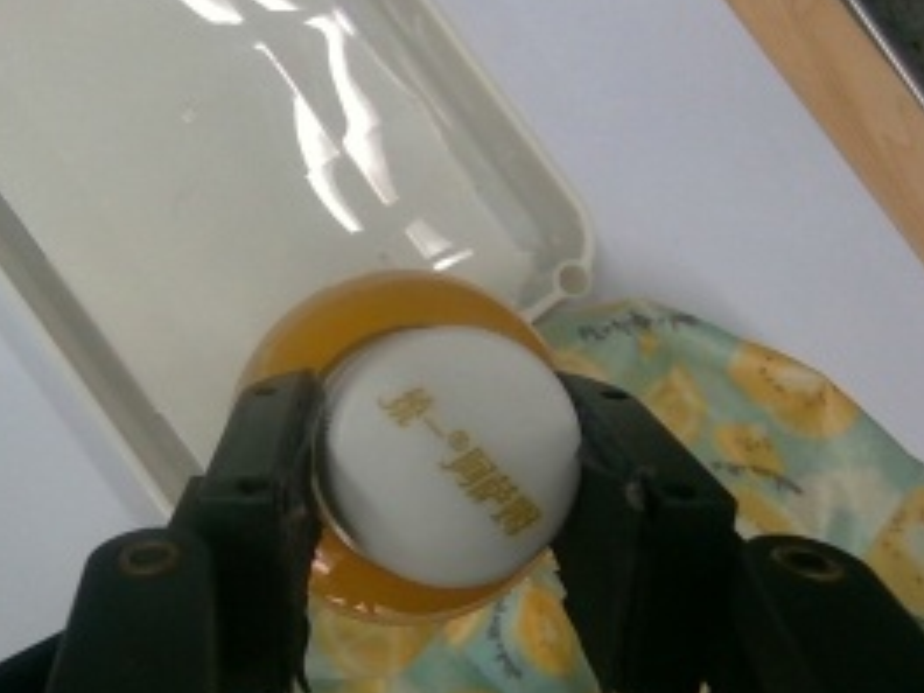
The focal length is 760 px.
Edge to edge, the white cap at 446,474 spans 3 centimeters.
